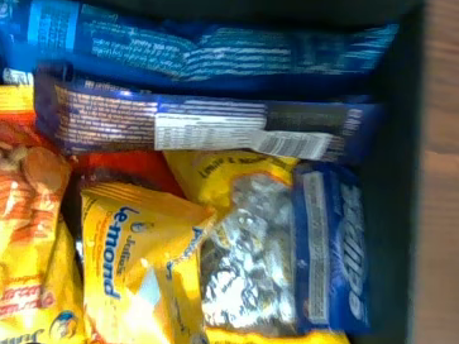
**Question:** If a visual-servo error is the yellow cheese packet at (237, 181)'s pixel position minus the dark blue snack packet at (326, 195)'s, does the x part of that error point left or right?
[A] left
[B] right
**Answer:** A

**Question:** Would the yellow cheese bag at (144, 228) be in the half of this photo touching the neighbouring image if the neighbour went on the left?
[A] no
[B] yes
**Answer:** B

